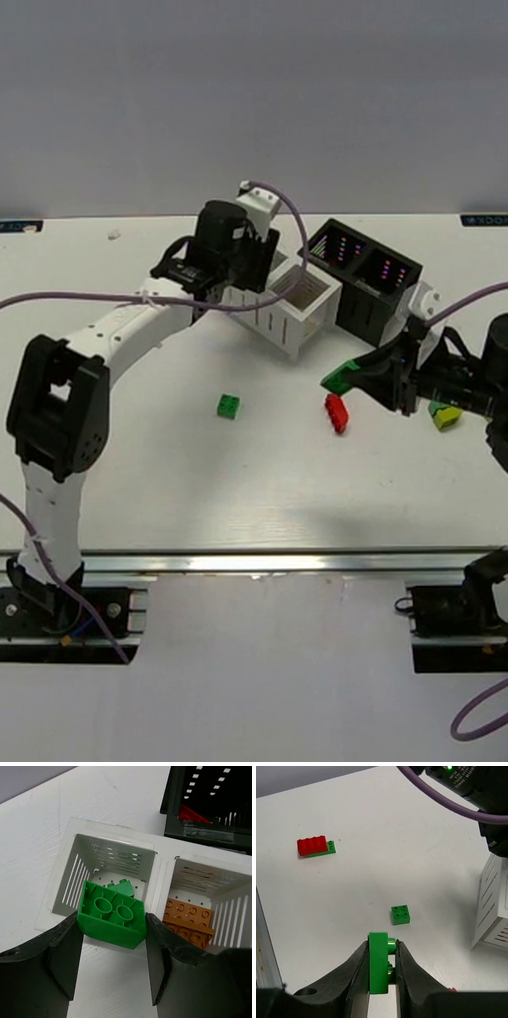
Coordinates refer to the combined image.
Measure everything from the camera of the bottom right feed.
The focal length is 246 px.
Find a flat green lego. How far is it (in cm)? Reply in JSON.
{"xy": [378, 963], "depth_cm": 12.4}
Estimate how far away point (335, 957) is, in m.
0.446
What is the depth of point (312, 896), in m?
0.511
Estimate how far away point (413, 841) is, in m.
0.591
